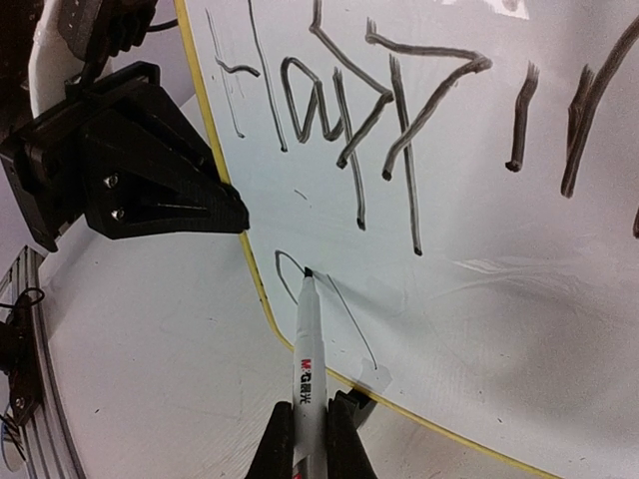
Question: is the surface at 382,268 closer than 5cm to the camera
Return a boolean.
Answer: false

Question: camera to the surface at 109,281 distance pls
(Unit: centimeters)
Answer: 34.1

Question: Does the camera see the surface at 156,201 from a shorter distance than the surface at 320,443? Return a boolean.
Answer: false

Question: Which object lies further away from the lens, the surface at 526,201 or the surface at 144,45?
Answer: surface at 144,45

